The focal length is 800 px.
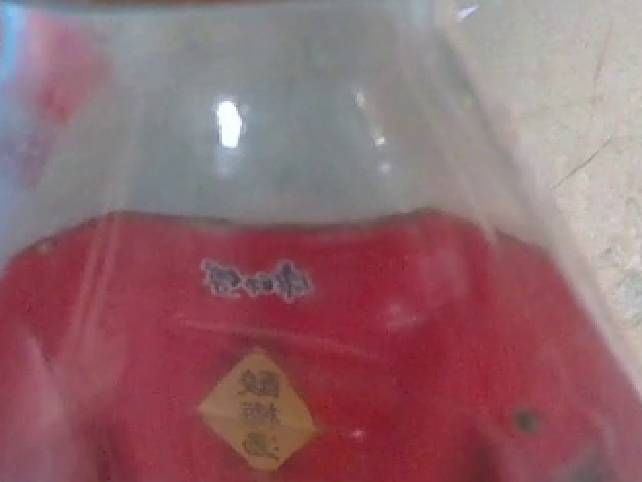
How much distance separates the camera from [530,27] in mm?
323

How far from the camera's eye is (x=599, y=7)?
30.7 cm

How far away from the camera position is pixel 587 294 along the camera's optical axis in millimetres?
245

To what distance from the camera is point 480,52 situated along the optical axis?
332 mm

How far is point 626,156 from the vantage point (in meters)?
0.27

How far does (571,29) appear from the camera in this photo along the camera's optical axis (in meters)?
0.31

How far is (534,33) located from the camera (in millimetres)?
320

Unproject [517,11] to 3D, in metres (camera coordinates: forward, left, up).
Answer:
(0.332, -0.082, 0.096)

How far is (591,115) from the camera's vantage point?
0.928 ft

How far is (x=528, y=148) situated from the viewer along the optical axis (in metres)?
0.29

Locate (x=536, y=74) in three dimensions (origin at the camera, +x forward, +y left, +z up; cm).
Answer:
(30.7, -8.2, 6.4)

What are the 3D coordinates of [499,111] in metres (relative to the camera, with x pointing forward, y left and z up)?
(0.309, -0.068, 0.050)
